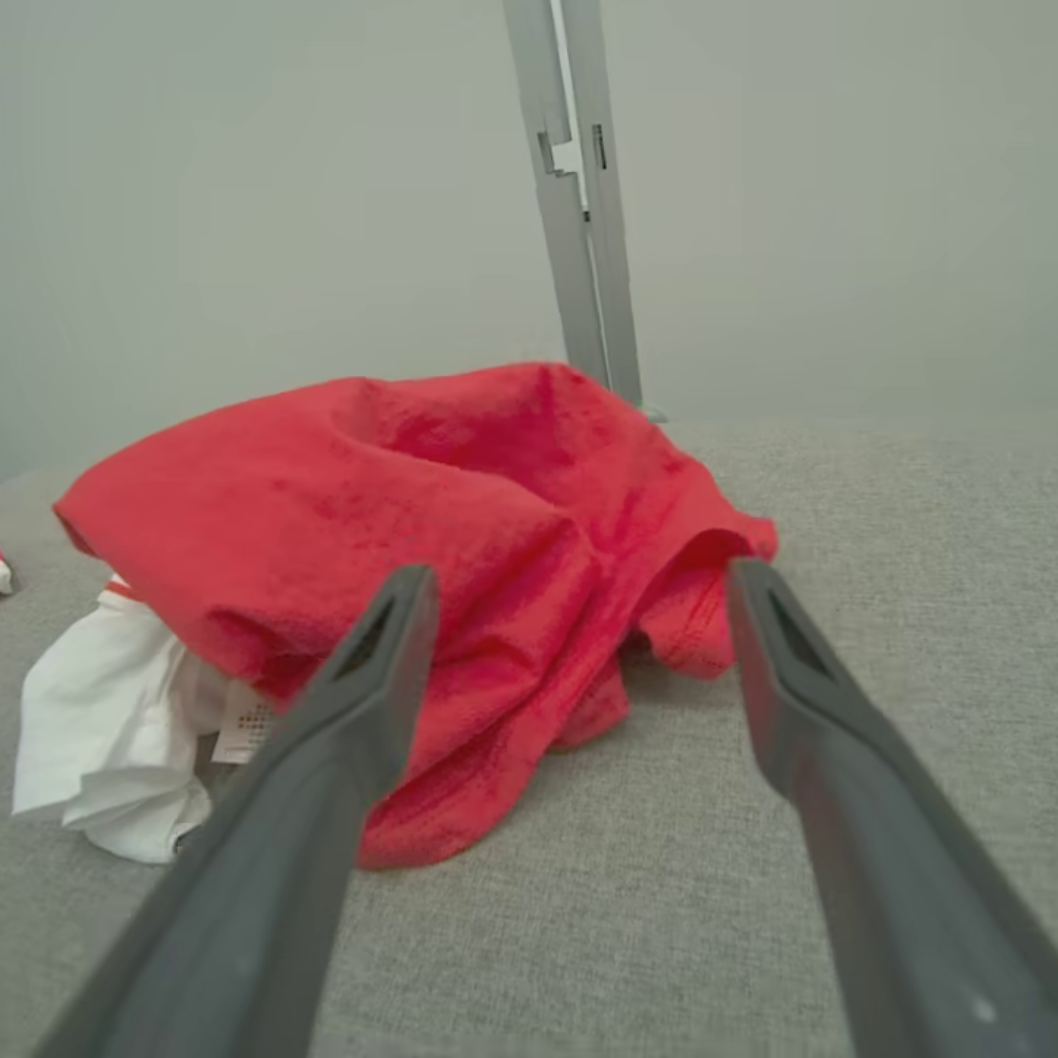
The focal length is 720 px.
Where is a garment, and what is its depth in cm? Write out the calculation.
Location: (378, 501)
Edges: (295, 389), (603, 733)
Apparent size = sqrt((603 - 295)^2 + (733 - 389)^2) = 462 px
True size ≈ 14.8 cm
Depth = focal length * true size / apparent size = 720 * 14.8 / 462 = 23.1 cm
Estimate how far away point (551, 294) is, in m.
0.705
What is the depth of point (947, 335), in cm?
62.2
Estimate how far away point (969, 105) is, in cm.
52.9
